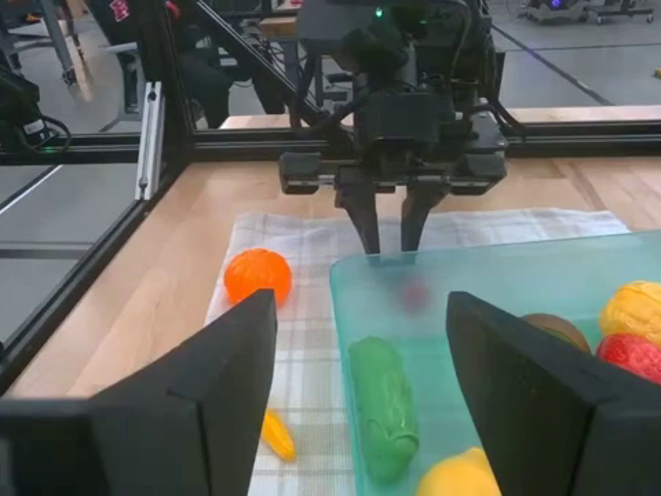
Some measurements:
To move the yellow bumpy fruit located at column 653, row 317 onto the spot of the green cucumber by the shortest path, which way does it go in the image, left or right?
left
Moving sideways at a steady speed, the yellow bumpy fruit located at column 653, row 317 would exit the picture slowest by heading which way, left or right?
left
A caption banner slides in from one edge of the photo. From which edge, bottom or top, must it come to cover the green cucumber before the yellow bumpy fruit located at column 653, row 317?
bottom
